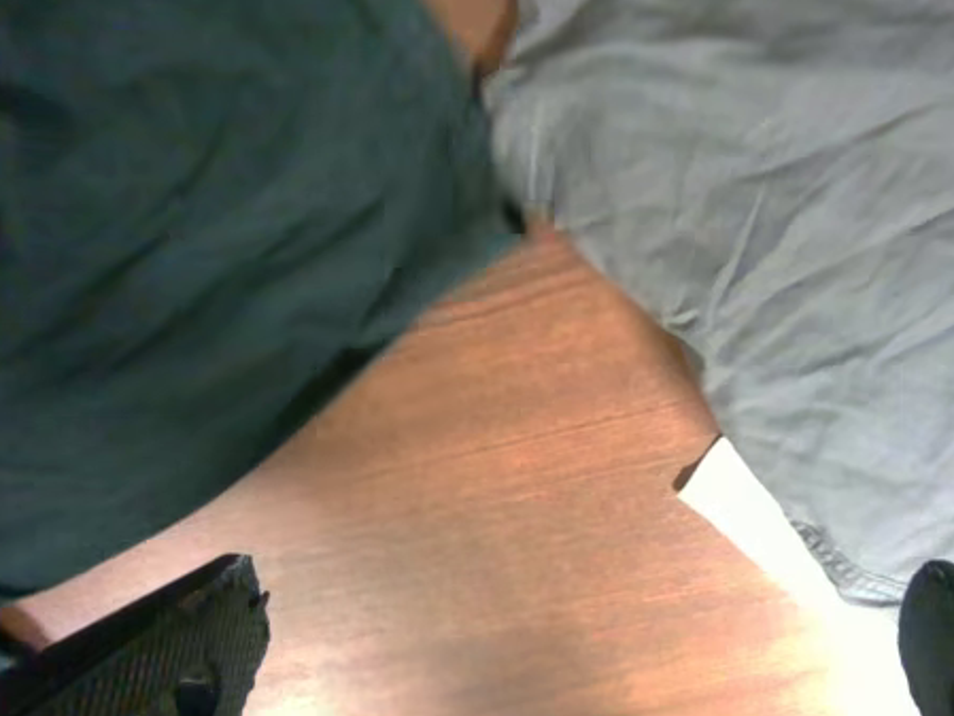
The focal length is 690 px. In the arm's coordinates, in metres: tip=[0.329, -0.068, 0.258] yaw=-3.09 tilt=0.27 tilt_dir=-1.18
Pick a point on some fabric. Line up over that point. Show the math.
Fabric: at (202, 194)
Spot straight below the gripper: (632, 321)
Gap right in the image: about -0.221 m
Gap up in the image: about 0.064 m
Image right, in the arm's axes = (cos(yaw), sin(yaw)) = (cos(-3.09), sin(-3.09)) = (-0.999, -0.052)
Image up, in the arm's axes = (-sin(yaw), cos(yaw)) = (0.052, -0.999)
Move = gap right * image right + gap up * image up = -0.221 * (-0.999, -0.052) + 0.064 * (0.052, -0.999) = (0.224, -0.052) m
Goal = tip + move = (0.329, -0.068) + (0.224, -0.052) = (0.553, -0.120) m
Distance to move = sqrt(0.224^2 + (-0.052)^2) = 0.230 m
Lined up to begin with (within 0.02 m)? 0.230 >= 0.02, so no
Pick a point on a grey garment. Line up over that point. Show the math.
Grey garment: at (901, 166)
Spot straight below the gripper: (632, 321)
Gap right in the image: about 0.115 m
Gap up in the image: about 0.075 m
Image right, in the arm's axes = (cos(yaw), sin(yaw)) = (cos(-3.09), sin(-3.09)) = (-0.999, -0.052)
Image up, in the arm's axes = (-sin(yaw), cos(yaw)) = (0.052, -0.999)
Move = gap right * image right + gap up * image up = 0.115 * (-0.999, -0.052) + 0.075 * (0.052, -0.999) = (-0.111, -0.081) m
Goal = tip + move = (0.329, -0.068) + (-0.111, -0.081) = (0.218, -0.149) m
Distance to move = sqrt((-0.111)^2 + (-0.081)^2) = 0.137 m
Lined up to begin with (within 0.02 m)? 0.137 >= 0.02, so no
